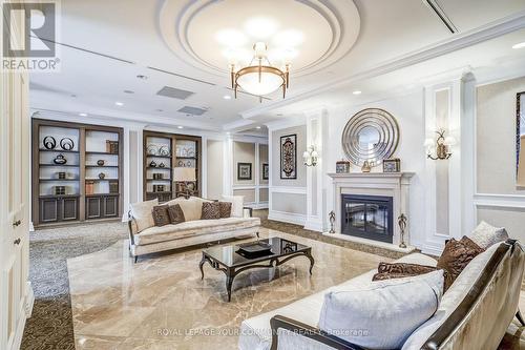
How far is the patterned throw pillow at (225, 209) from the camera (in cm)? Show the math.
Opposite edges: (224, 201), (224, 218)
Real size ≈ 33.0 cm
Size in pixels = 218 − 201 = 17 px
Focal length ≈ 260 px
Depth = focal length × real size / size in pixels = 260 × 33.0 / 17 = 504.7 cm
